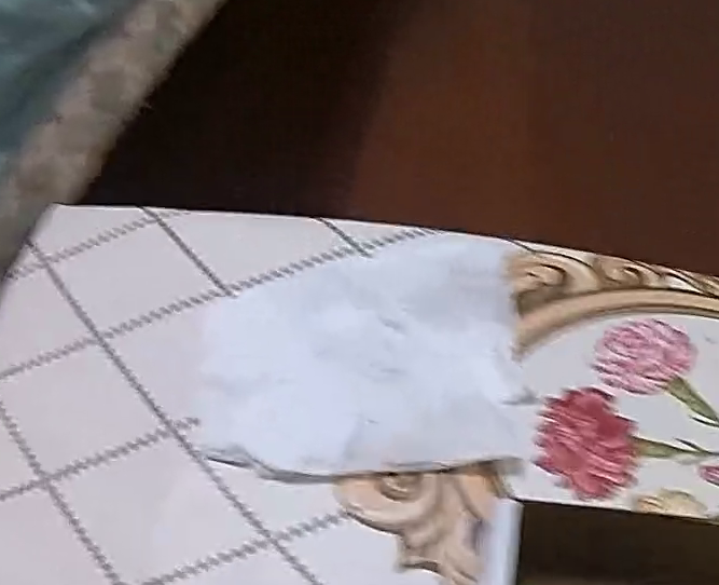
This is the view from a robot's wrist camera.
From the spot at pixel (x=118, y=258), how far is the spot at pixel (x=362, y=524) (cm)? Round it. 18
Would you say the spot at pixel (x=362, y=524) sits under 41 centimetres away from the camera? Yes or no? yes
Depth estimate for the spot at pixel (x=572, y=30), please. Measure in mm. 1174
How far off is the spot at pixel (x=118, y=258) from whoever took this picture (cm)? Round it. 31
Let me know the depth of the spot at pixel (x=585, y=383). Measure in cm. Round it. 27
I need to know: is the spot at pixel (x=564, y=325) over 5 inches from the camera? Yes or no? yes
